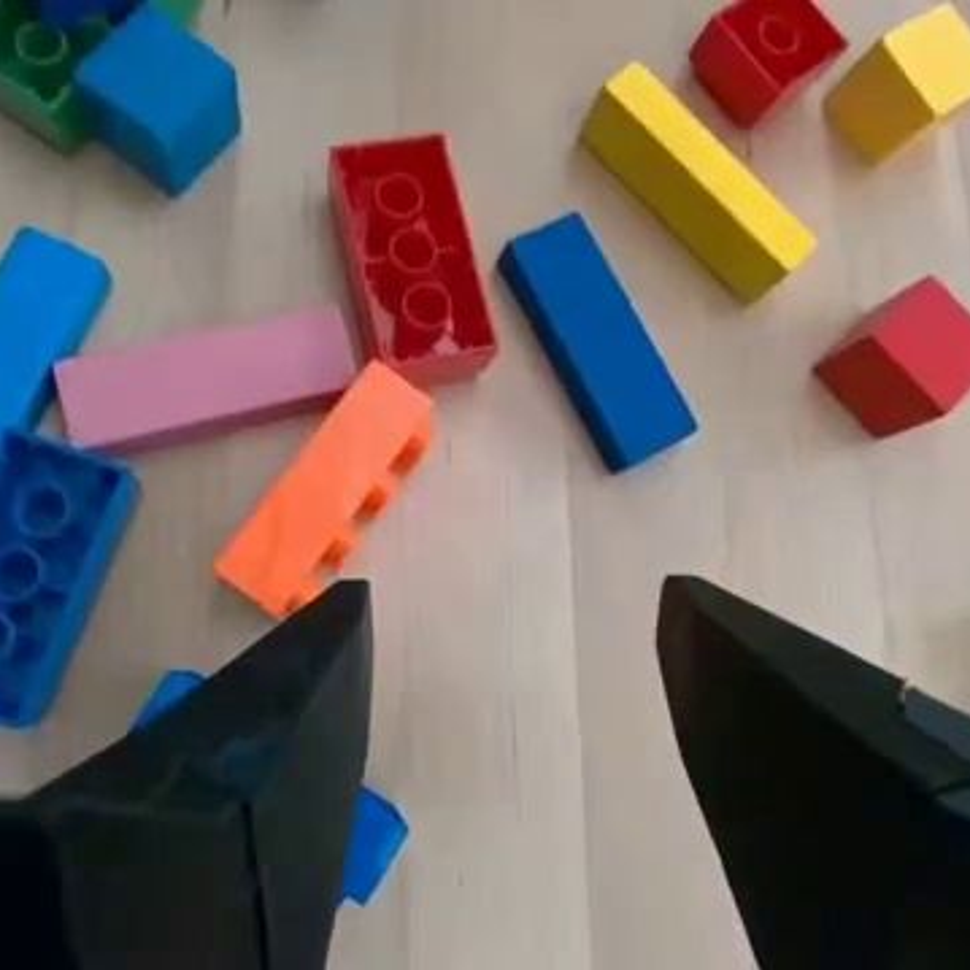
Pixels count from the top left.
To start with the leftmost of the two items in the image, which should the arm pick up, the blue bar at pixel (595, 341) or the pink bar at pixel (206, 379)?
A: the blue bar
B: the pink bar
B
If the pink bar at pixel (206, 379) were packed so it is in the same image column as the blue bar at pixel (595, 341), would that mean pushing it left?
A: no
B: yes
A
